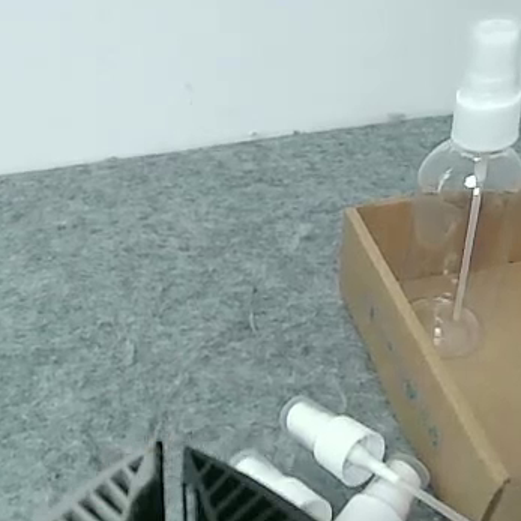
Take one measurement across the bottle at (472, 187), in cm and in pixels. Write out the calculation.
Real size ~ 4.0 cm
Opposite edges: (417, 175), (517, 197)
Size in the image = sqrt((517 - 417)**2 + (197 - 175)**2) = 102 px
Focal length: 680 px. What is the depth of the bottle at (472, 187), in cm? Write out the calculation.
Distance from the camera = focal length * real size / size in the image = 680 * 4.0 / 102 = 26.7 cm
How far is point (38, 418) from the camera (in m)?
0.30
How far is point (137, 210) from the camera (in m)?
0.40
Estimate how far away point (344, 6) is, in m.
0.42
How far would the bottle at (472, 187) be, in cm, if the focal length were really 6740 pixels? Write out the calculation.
Distance from the camera = focal length * real size / size in the image = 6740 * 4.0 / 102 = 264.3 cm
